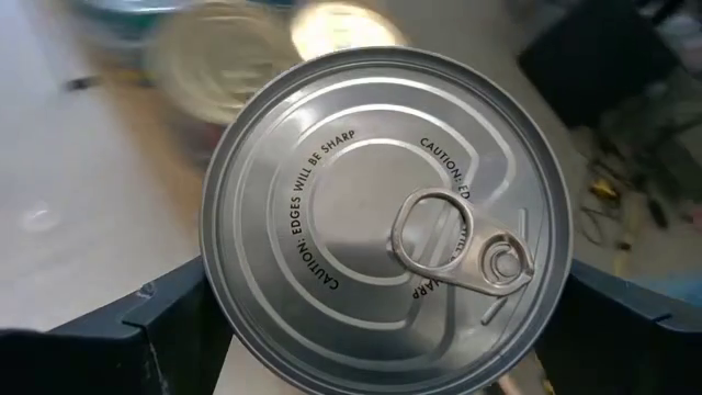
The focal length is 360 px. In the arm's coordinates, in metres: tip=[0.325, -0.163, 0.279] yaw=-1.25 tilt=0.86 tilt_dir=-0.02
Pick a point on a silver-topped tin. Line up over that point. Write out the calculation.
Silver-topped tin: pixel (383, 219)
Spot straight below the gripper: (384, 258)
Offset right in the image: about -0.016 m
Offset up in the image: about -0.002 m
Image right, in the arm's axes = (cos(yaw), sin(yaw)) = (cos(-1.25), sin(-1.25)) = (0.315, -0.949)
Image up, in the arm's axes = (-sin(yaw), cos(yaw)) = (0.949, 0.315)
Move = offset right * image right + offset up * image up = -0.016 * (0.315, -0.949) + (-0.002) * (0.949, 0.315) = (-0.007, 0.015) m
Target = tip + move = (0.325, -0.163) + (-0.007, 0.015) = (0.318, -0.148) m
Length of the move = sqrt((-0.007)^2 + 0.015^2) = 0.017 m
Already lined up (within 0.02 m)? 0.017 < 0.02, so yes
